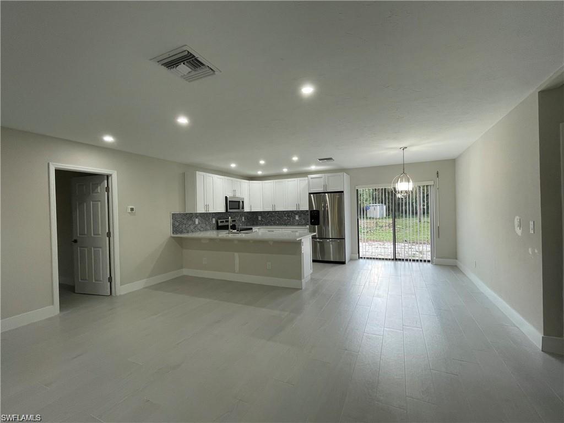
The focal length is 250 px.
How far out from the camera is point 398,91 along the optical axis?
2.46 meters

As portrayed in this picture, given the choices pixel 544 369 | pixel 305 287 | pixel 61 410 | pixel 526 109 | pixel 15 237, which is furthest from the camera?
pixel 305 287

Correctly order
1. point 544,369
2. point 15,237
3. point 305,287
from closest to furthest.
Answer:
point 544,369 → point 15,237 → point 305,287

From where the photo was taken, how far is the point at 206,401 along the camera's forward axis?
188cm

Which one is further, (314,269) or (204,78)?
(314,269)

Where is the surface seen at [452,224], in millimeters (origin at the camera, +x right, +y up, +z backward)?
(4100, -325, -6109)

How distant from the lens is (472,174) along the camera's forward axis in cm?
464

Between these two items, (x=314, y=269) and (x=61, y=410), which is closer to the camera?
(x=61, y=410)

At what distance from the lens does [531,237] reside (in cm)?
266

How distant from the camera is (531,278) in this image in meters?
2.69

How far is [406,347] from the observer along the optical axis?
2.57 m

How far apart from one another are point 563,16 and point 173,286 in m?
5.77

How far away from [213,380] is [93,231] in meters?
3.91

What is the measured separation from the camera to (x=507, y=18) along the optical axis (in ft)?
4.99

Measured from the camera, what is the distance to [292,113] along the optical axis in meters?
3.01

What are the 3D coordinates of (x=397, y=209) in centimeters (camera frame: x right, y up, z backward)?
(303, 5, -663)

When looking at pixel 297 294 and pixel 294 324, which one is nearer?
pixel 294 324

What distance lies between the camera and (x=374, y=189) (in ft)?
22.7

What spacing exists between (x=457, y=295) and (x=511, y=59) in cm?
341

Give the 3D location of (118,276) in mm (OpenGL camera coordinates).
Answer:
(-2915, -1155, -4535)

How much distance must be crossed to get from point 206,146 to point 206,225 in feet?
9.22

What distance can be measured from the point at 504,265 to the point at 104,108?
205 inches

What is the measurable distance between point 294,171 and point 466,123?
4596 millimetres
